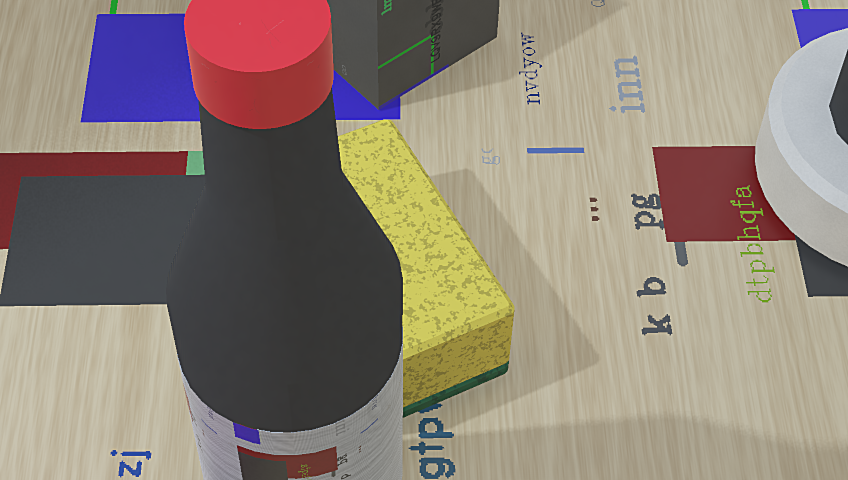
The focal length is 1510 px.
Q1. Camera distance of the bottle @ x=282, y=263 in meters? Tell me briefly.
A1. Looks like 0.347 meters.

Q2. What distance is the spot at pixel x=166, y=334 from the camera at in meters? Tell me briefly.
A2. About 0.539 meters.

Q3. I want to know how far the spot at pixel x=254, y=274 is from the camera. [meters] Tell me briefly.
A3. Depth: 0.348 meters.

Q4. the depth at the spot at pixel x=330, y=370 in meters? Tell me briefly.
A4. The camera is 0.367 meters from the spot at pixel x=330, y=370.

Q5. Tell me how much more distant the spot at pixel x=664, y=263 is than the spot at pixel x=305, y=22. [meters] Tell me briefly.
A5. Roughly 0.252 meters.

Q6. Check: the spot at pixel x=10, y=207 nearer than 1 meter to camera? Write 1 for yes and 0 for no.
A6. 1

